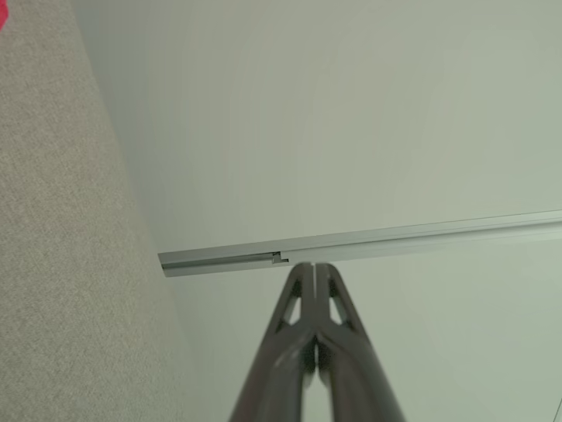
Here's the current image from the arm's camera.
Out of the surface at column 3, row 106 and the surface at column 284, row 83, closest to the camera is the surface at column 3, row 106.
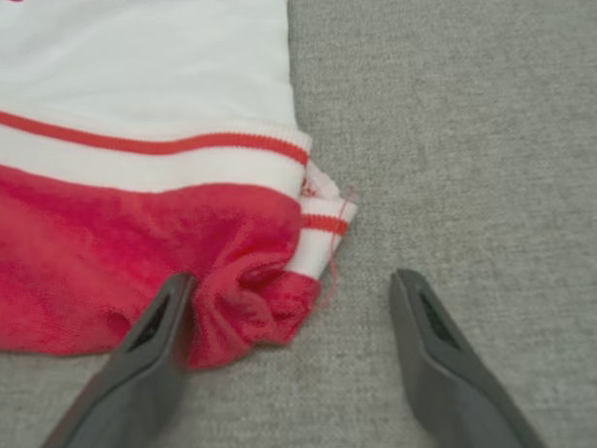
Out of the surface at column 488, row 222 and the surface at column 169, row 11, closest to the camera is the surface at column 488, row 222.
